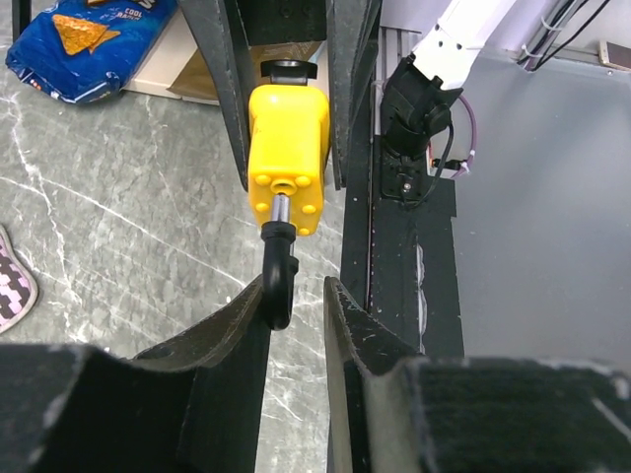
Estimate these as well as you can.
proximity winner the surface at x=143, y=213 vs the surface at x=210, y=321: The surface at x=210, y=321.
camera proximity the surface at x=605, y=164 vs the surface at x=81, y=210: The surface at x=81, y=210.
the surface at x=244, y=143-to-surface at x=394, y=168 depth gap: 16.8 inches.
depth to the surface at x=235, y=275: 18.9 inches.
